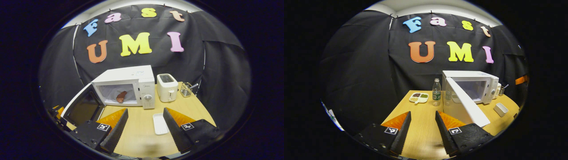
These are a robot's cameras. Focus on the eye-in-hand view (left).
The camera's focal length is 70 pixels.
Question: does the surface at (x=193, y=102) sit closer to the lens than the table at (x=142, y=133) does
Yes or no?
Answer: No.

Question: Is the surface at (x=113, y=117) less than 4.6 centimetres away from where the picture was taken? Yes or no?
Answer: No.

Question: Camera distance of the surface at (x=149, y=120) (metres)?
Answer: 0.377 metres, roughly.

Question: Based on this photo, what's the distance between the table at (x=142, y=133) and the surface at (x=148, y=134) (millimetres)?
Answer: That's roughly 34 millimetres.

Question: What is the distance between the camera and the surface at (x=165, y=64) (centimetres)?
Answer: Close to 79.5 centimetres.

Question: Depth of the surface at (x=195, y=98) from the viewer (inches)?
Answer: Close to 18.0 inches.

